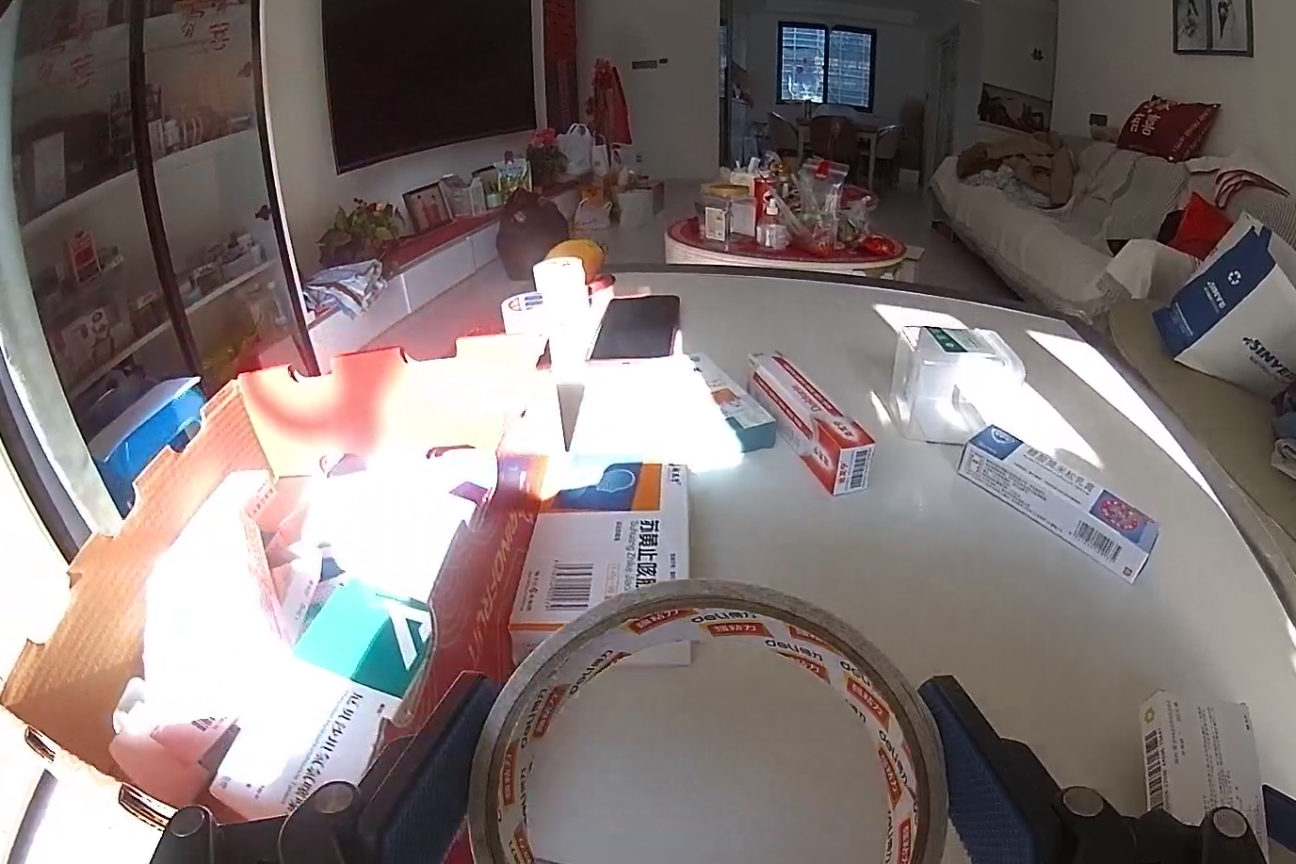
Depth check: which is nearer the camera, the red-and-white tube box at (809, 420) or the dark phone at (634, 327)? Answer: red-and-white tube box
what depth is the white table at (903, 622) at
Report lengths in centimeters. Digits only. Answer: 26.6
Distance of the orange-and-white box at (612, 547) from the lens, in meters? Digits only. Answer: 0.265
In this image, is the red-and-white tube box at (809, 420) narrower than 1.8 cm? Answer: No.
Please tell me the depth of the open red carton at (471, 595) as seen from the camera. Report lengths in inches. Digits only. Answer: 7.4
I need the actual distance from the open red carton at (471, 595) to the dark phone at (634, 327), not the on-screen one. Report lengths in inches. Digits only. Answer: 15.2
